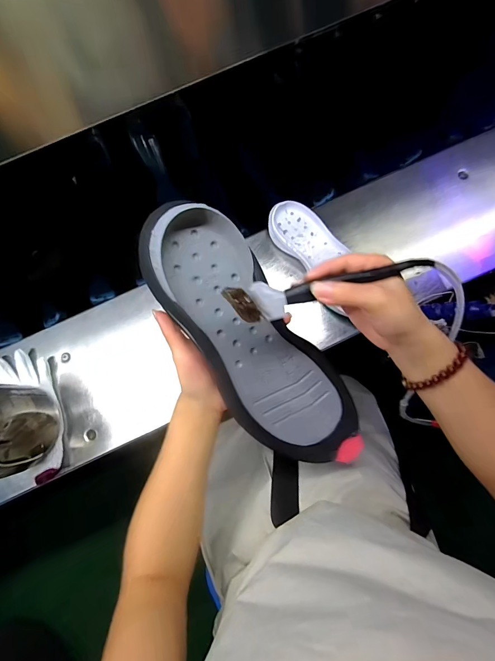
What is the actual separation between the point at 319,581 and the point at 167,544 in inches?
6.51

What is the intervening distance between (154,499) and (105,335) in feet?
1.025

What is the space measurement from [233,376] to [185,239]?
0.142 m

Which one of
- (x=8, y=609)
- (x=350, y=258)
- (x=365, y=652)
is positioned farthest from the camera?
(x=8, y=609)

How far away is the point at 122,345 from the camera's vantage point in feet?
1.867

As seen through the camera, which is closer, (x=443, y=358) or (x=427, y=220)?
(x=443, y=358)

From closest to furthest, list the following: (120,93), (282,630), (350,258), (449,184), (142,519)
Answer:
(282,630), (350,258), (142,519), (120,93), (449,184)

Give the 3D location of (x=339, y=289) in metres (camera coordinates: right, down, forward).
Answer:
(0.076, -0.034, 0.273)

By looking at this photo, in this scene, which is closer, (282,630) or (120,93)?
(282,630)

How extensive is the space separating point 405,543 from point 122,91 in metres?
0.686

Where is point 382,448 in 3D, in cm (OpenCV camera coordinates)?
(19.3, 16.8, 47.2)

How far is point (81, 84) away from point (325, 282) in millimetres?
532

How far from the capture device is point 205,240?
1.052ft

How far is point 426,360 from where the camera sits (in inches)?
11.50

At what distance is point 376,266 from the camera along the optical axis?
29.0 cm

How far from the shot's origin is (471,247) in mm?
573

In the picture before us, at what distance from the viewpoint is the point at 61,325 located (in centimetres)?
58.8

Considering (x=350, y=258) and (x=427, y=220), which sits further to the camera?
(x=427, y=220)

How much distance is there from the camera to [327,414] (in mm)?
376

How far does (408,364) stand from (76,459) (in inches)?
20.16

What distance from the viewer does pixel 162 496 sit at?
1.091 ft

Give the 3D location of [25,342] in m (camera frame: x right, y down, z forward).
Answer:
(-0.389, 0.021, 0.582)

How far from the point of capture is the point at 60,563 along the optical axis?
114.2cm
